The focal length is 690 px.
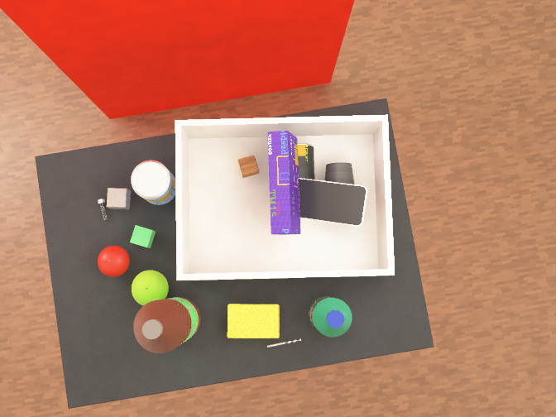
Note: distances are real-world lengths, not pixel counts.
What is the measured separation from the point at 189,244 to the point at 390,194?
1.347 feet

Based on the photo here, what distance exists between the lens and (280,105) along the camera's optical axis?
2333mm

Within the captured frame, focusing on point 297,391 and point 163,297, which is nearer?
point 163,297

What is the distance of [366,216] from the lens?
1401mm

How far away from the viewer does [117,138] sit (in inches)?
91.19

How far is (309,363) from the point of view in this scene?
137.2 centimetres

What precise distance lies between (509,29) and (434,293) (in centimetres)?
93.2

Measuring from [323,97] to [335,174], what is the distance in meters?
1.040

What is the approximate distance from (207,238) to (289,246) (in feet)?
0.544

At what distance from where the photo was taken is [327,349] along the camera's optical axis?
1.375m

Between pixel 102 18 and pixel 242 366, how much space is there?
2.650 ft

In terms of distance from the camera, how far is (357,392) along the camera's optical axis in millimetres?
2234

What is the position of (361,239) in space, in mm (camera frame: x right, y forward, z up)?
(169, 1396, -62)

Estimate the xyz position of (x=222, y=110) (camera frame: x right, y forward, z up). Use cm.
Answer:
(-18.5, 233.0, 33.0)

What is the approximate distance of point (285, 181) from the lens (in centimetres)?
124.3

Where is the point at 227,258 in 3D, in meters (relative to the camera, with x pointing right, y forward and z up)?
(-0.101, 1.389, -0.101)

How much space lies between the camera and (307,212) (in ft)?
4.331

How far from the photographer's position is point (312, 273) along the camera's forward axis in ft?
4.171

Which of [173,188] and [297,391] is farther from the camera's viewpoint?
[297,391]

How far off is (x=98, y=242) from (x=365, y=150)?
0.573 metres
